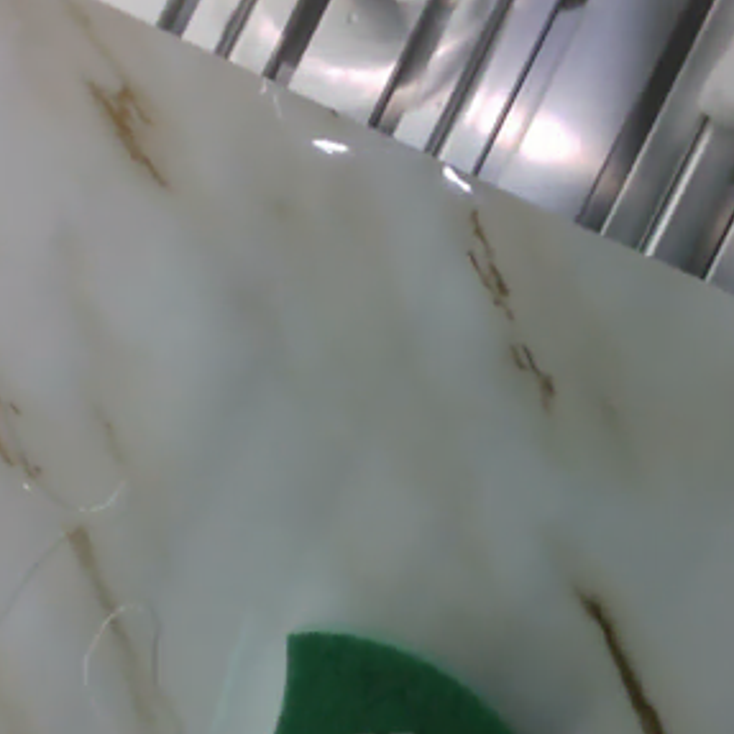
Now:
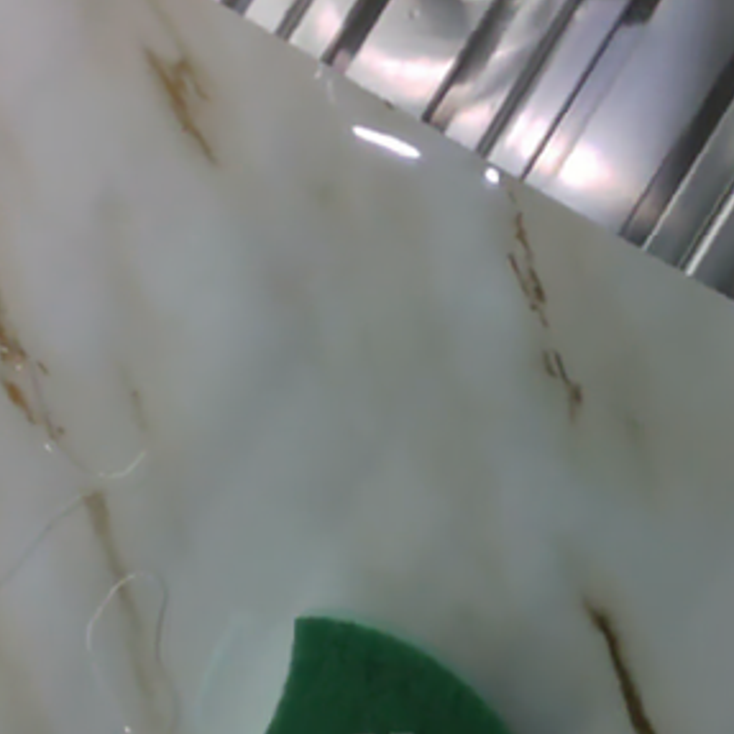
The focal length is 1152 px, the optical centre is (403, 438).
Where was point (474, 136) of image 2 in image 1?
[424, 134]
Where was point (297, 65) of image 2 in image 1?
[241, 82]
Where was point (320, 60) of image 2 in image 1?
[263, 75]
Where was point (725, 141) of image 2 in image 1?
[674, 116]
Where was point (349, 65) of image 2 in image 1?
[291, 77]
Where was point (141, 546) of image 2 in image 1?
[129, 576]
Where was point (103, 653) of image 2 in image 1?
[100, 686]
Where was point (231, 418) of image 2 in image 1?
[206, 440]
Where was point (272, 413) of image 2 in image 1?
[246, 431]
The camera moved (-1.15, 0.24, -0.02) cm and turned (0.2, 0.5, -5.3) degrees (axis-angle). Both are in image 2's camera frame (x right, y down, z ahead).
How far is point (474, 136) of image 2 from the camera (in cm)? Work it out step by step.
Same point in image 1: (424, 134)
Lens distortion: small
Without the rotation = (424, 134) rotated by (-0.2, -0.5, 5.3) degrees = (442, 141)
Shift in x = 442 − 474 = -32 px
Pixels from centre = 442 − 403 = 39 px
Depth = (focal length × move right − pixels from centre × move ahead) / shift = (1152 × (-1.15) − 39 × (-0.02)) / (-32) = (-1324.8 − (-0.78)) / (-32) = -1324.02 / (-32) = 41.4 cm
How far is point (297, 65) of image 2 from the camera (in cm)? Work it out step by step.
Same point in image 1: (241, 82)
Lens distortion: small
Without the rotation = (241, 82) rotated by (-0.2, -0.5, 5.3) degrees = (264, 72)
Shift in x = 264 − 297 = -33 px
Pixels from centre = 264 − 403 = -139 px
Depth = (focal length × move right − pixels from centre × move ahead) / shift = (1152 × (-1.15) − (-139) × (-0.02)) / (-33) = (-1324.8 − 2.78) / (-33) = -1327.58 / (-33) = 40.2 cm
